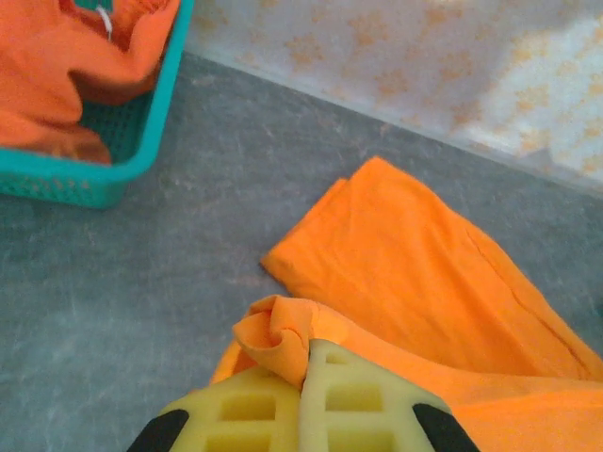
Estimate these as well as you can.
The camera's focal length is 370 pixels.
The photo places pixel (62, 430) at a depth of 267 mm.
Pixel (488, 216) has a depth from the camera of 549 mm.
Measured in 3D, the distance from pixel (562, 96) to pixel (438, 257) is 354 mm.
